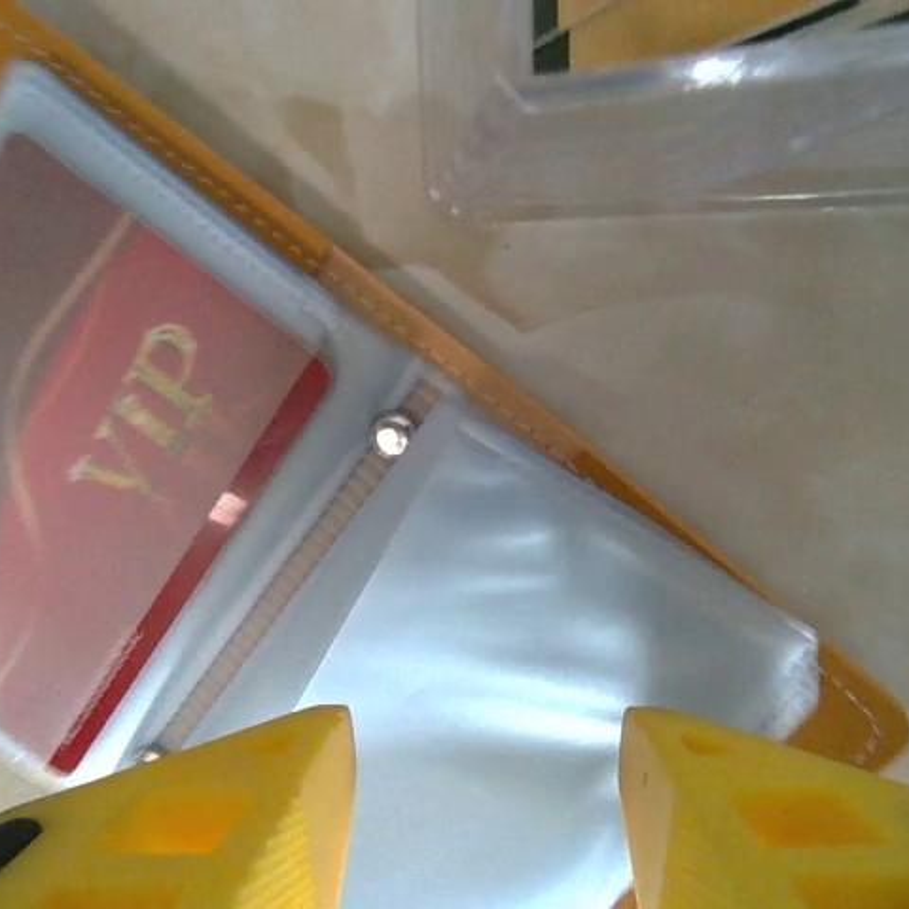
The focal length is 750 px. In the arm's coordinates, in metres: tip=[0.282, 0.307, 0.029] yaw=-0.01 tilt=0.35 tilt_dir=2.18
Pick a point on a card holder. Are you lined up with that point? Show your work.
Card holder: at (27, 118)
Spot straight below the gripper: (507, 698)
Error right in the picture ≈ -0.072 m
Error up in the picture ≈ 0.083 m
Picture right, in the arm's axes = (cos(yaw), sin(yaw)) = (cos(-0.01), sin(-0.01)) = (1.000, -0.010)
Picture up, in the arm's axes = (-sin(yaw), cos(yaw)) = (0.010, 1.000)
Move = error right × picture right + error up × picture up = -0.072 × (1.000, -0.010) + 0.083 × (0.010, 1.000) = (-0.071, 0.084) m
New position = tip + move = (0.282, 0.307) + (-0.071, 0.084) = (0.211, 0.391) m
Distance to move = √((-0.071)² + 0.084²) = 0.110 m
Lined up (within 0.02 m)? 0.110 ≥ 0.02, so no
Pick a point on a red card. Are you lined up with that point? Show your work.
Red card: at (91, 411)
Spot straight below the gripper: (507, 698)
Error right in the picture ≈ -0.060 m
Error up in the picture ≈ 0.040 m
Picture right, in the arm's axes = (cos(yaw), sin(yaw)) = (cos(-0.01), sin(-0.01)) = (1.000, -0.010)
Picture up, in the arm's axes = (-sin(yaw), cos(yaw)) = (0.010, 1.000)
Move = error right × picture right + error up × picture up = -0.060 × (1.000, -0.010) + 0.040 × (0.010, 1.000) = (-0.060, 0.041) m
New position = tip + move = (0.282, 0.307) + (-0.060, 0.041) = (0.222, 0.348) m
Distance to move = √((-0.060)² + 0.041²) = 0.073 m
Lined up (within 0.02 m)? 0.073 ≥ 0.02, so no
